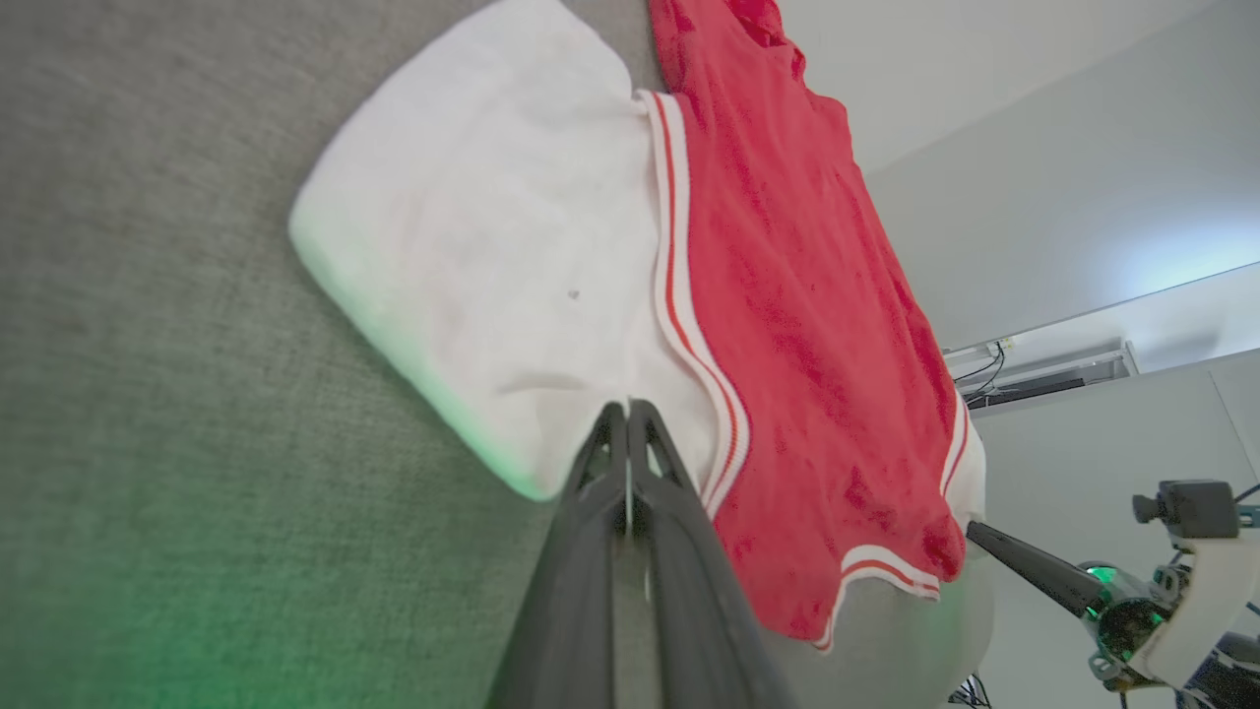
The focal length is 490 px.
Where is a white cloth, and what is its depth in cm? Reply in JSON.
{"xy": [453, 218], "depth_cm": 10.8}
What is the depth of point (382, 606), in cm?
9.2
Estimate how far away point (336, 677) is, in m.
0.086
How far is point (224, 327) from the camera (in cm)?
8.2
